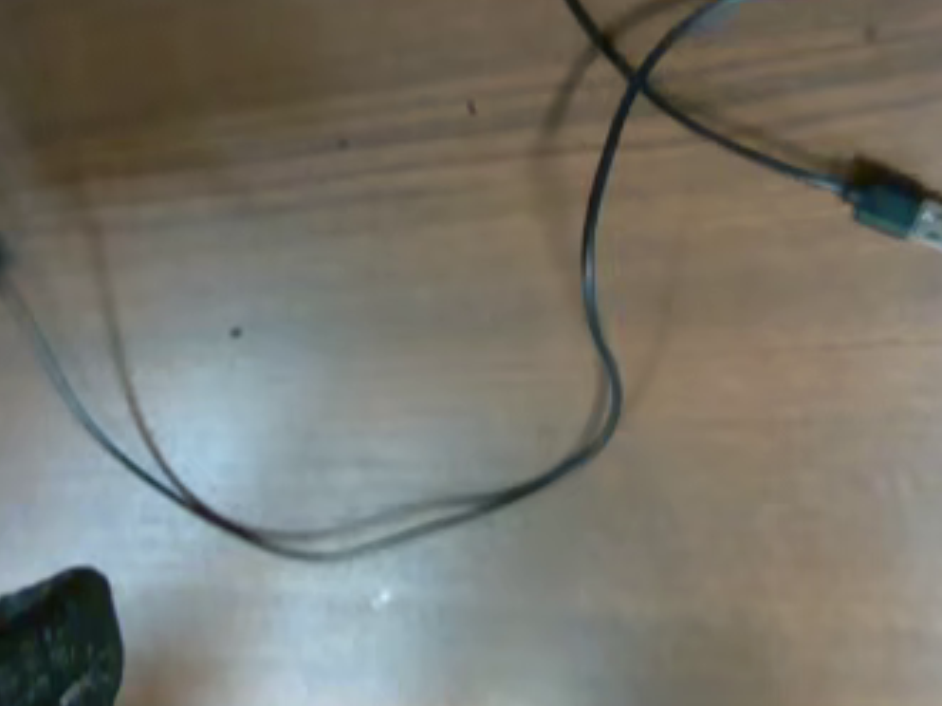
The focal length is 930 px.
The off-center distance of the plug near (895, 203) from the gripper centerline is 9.2 cm to the right.
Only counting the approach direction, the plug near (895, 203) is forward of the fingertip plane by 18.3 cm.
